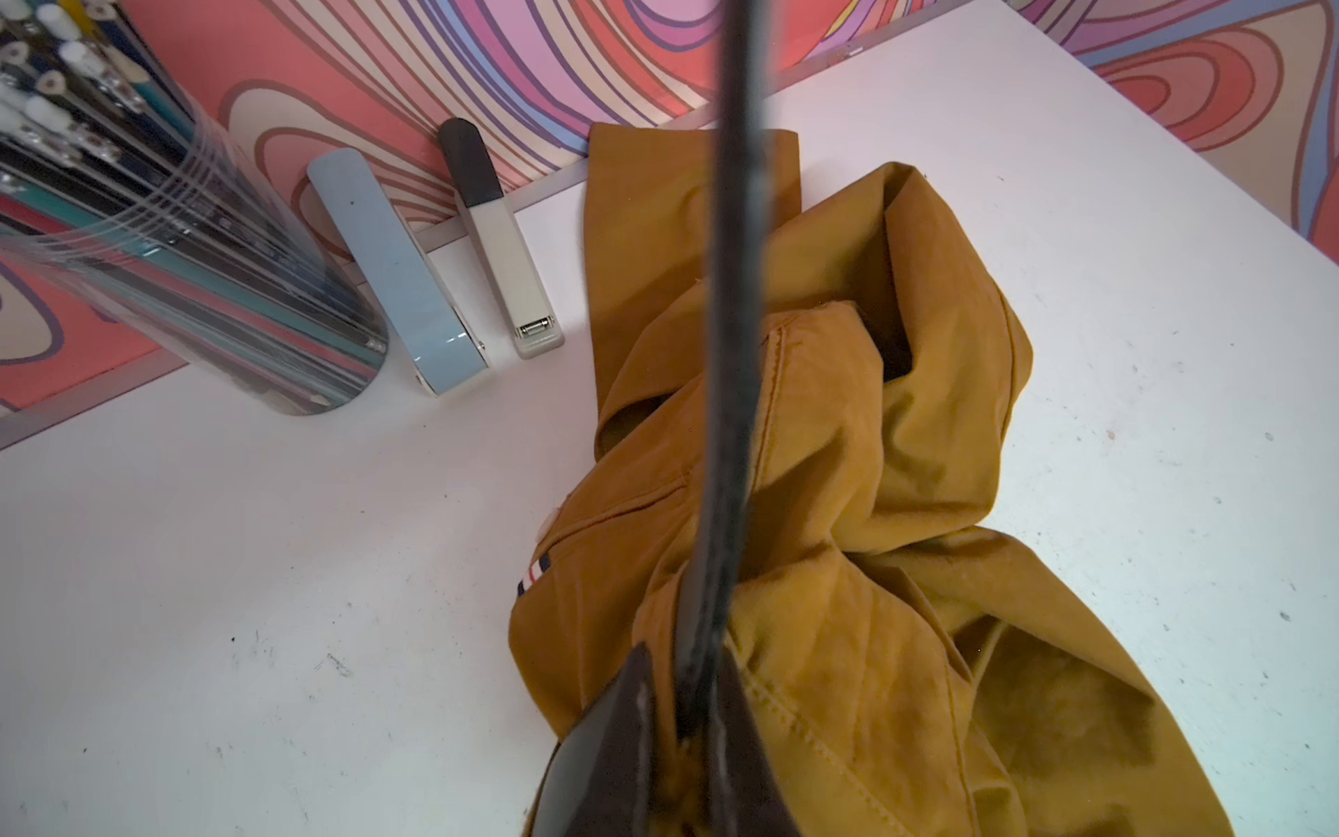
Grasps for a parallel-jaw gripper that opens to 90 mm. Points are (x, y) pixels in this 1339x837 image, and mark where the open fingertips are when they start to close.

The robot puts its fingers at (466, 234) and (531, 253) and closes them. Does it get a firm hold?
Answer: No

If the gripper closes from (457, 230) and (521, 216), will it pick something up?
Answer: Yes

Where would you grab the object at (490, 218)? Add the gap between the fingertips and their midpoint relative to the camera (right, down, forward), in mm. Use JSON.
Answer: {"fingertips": [[462, 261], [536, 235]], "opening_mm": 53, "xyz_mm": [-119, -107, 325]}

